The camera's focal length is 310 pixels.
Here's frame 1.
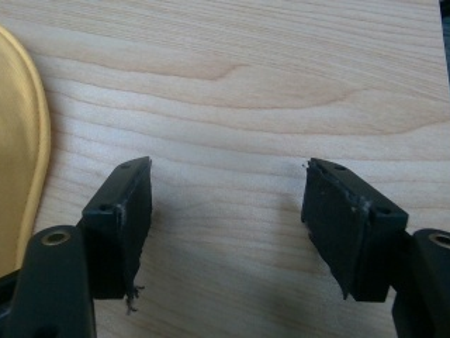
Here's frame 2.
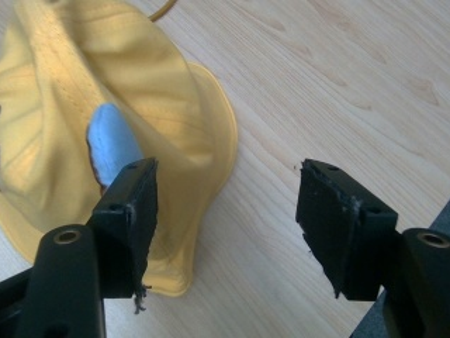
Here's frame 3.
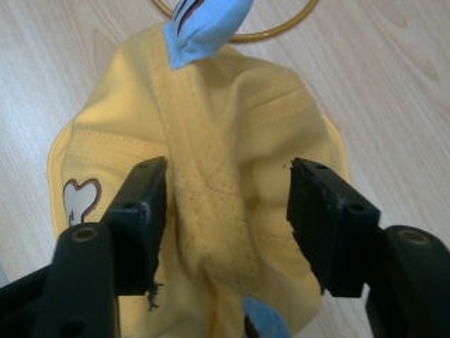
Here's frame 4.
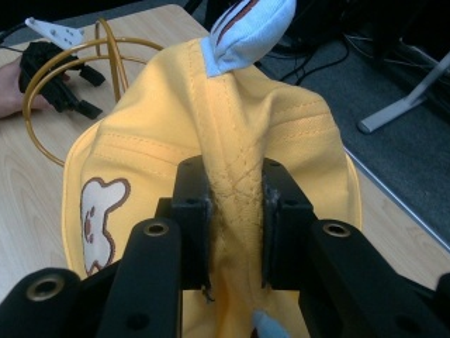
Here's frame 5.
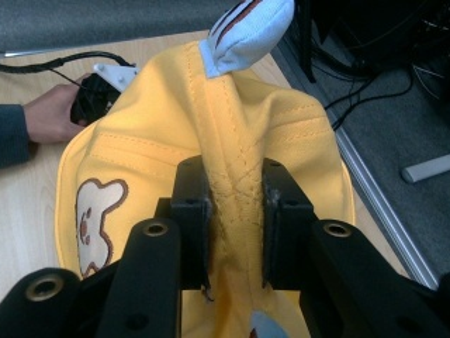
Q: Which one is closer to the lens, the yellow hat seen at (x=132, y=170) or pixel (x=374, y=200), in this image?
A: yellow hat seen at (x=132, y=170)
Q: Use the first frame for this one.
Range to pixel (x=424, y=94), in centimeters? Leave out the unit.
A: 14.2
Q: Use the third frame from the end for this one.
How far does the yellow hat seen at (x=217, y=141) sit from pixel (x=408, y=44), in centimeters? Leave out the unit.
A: 24.1
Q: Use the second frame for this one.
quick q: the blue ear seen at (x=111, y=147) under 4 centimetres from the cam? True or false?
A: false
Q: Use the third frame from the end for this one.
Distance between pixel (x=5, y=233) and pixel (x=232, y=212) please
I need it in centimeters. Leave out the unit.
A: 18.5
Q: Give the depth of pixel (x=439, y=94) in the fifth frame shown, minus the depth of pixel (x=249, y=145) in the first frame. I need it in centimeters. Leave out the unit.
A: 160.8
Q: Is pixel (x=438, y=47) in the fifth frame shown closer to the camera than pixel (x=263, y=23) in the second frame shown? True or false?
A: false
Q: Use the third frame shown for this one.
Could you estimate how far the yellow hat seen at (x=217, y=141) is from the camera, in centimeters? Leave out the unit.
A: 9.4
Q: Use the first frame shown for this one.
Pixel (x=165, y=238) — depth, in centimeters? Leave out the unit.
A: 10.4
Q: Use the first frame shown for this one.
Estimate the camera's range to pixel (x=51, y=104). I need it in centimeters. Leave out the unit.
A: 12.5
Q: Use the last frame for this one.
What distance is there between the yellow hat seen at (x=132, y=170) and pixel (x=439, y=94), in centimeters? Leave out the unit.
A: 203.3
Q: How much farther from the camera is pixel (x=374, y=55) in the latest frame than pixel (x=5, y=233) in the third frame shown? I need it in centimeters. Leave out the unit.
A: 135.4
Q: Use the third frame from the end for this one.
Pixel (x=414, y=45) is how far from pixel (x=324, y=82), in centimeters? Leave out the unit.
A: 8.4
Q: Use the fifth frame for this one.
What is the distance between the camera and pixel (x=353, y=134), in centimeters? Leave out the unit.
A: 146.6
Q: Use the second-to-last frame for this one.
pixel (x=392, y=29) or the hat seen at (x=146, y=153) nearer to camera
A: hat seen at (x=146, y=153)
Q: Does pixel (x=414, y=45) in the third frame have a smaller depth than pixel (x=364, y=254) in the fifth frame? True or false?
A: false
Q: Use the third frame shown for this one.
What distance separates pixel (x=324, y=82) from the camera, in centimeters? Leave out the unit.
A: 24.3
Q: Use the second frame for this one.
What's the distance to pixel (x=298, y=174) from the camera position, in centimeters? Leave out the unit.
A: 27.6
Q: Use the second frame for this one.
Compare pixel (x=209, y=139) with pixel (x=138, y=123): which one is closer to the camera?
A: pixel (x=138, y=123)
